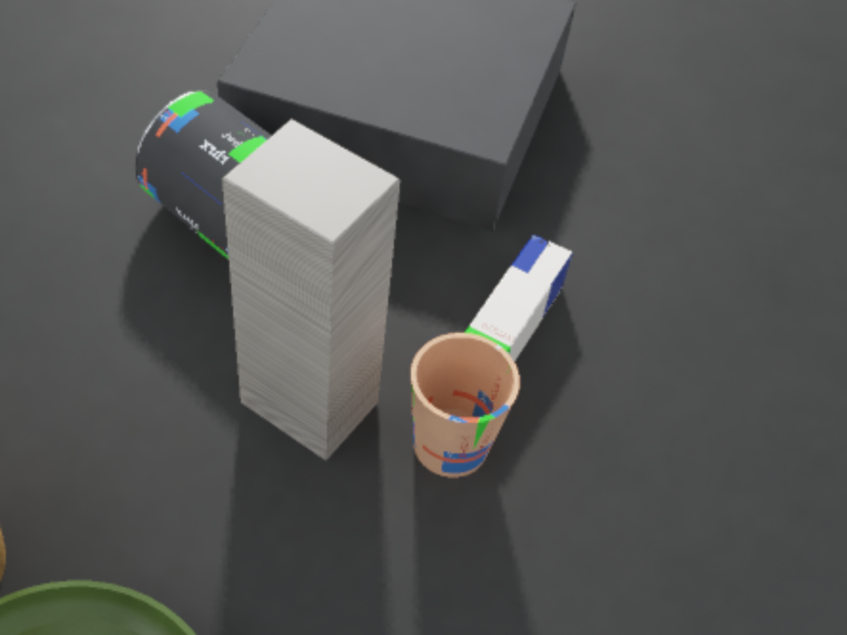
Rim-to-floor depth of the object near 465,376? 0.052 meters
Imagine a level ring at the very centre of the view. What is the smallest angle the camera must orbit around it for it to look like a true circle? 38 deg
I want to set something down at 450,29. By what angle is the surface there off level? 0 deg
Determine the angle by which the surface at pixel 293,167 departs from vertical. 90 deg
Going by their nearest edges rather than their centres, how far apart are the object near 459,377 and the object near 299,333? 0.018 meters
